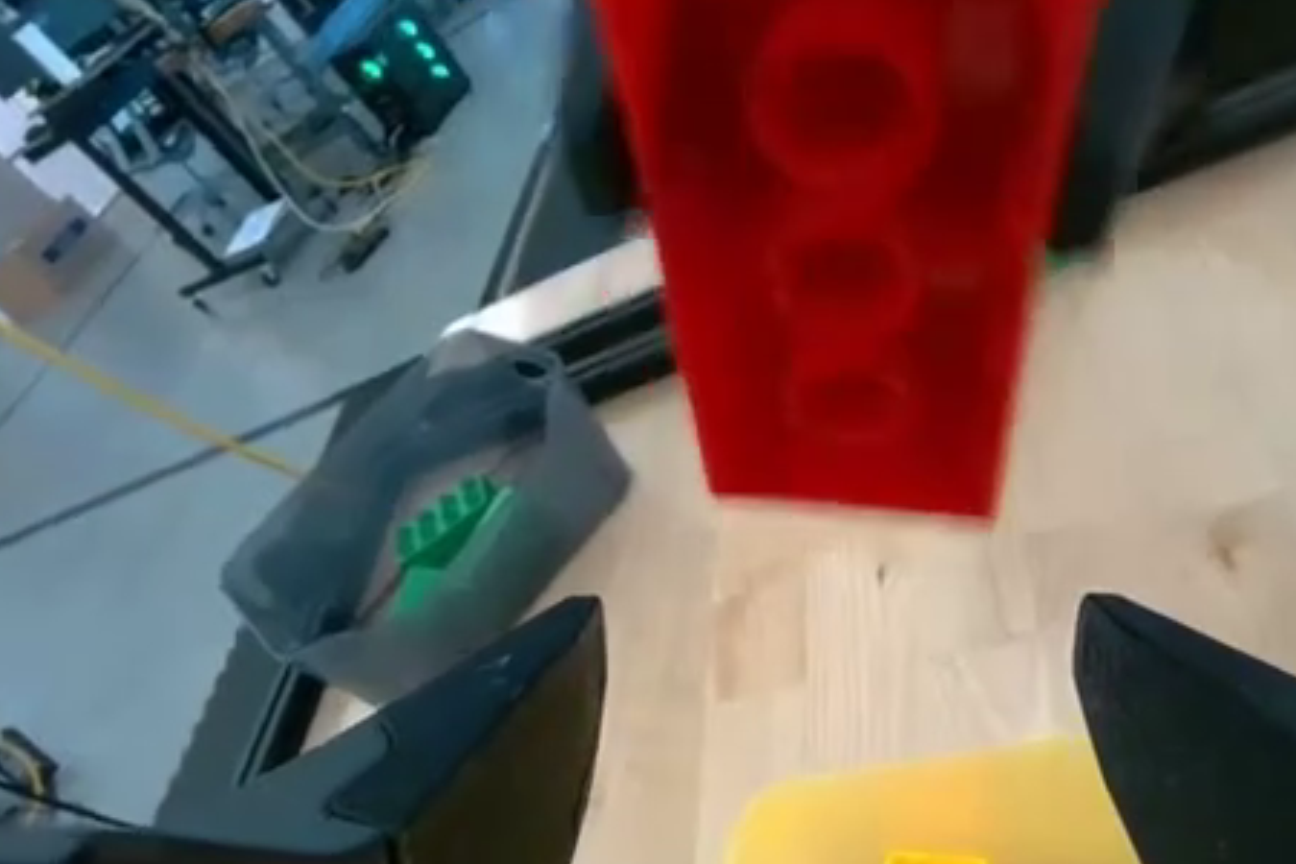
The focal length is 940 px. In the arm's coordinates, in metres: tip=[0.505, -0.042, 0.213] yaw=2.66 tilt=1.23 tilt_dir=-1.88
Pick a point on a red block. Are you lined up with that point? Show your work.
Red block: pixel (851, 90)
Spot straight below the gripper: (839, 653)
Error right in the picture: about 0.026 m
Error up in the picture: about -0.002 m
Picture right, in the arm's axes = (cos(yaw), sin(yaw)) = (cos(2.66), sin(2.66)) = (-0.886, 0.463)
Picture up, in the arm's axes = (-sin(yaw), cos(yaw)) = (-0.463, -0.886)
Move = error right * picture right + error up * picture up = 0.026 * (-0.886, 0.463) + (-0.002) * (-0.463, -0.886) = (-0.022, 0.014) m
Target = tip + move = (0.505, -0.042) + (-0.022, 0.014) = (0.483, -0.028) m
Distance to move = sqrt((-0.022)^2 + 0.014^2) = 0.026 m
Lined up (within 0.02 m)? 0.026 >= 0.02, so no
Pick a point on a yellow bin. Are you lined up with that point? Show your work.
Yellow bin: pixel (1006, 807)
Spot straight below the gripper: (839, 653)
Error right in the picture: about -0.014 m, ignoring height (the point only appears right of the landing spot because of the viewpoint)
Error up in the picture: about 0.067 m, ignoring height (the point only appears below the landing spot because of the viewpoint)
Picture right, in the arm's axes = (cos(yaw), sin(yaw)) = (cos(2.66), sin(2.66)) = (-0.886, 0.463)
Picture up, in the arm's axes = (-sin(yaw), cos(yaw)) = (-0.463, -0.886)
Move = error right * picture right + error up * picture up = -0.014 * (-0.886, 0.463) + 0.067 * (-0.463, -0.886) = (-0.019, -0.066) m
Target = tip + move = (0.505, -0.042) + (-0.019, -0.066) = (0.486, -0.108) m
Distance to move = sqrt((-0.019)^2 + (-0.066)^2) = 0.069 m
Lined up (within 0.02 m)? 0.069 >= 0.02, so no
